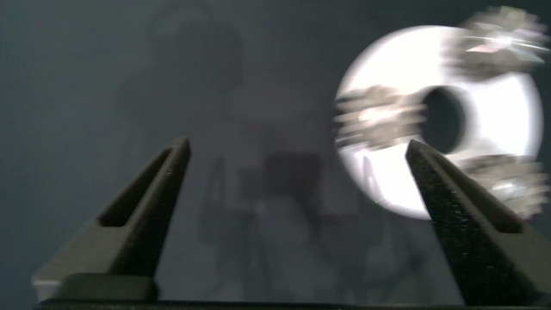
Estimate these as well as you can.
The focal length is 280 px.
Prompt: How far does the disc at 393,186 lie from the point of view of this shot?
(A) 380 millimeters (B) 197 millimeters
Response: B

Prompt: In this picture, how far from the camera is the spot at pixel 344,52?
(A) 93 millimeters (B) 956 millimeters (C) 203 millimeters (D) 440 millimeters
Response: C

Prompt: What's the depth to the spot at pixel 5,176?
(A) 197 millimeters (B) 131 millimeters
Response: A

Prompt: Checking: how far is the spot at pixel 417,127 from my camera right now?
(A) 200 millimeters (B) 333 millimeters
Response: A

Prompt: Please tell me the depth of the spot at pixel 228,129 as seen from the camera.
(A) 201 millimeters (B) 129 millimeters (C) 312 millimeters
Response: A

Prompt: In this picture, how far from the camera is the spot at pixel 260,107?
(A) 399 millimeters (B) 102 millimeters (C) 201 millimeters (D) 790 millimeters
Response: C

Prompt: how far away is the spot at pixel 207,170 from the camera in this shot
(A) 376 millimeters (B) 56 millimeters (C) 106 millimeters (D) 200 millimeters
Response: D

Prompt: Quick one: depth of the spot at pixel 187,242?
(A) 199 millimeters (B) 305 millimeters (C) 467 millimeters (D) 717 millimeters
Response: A

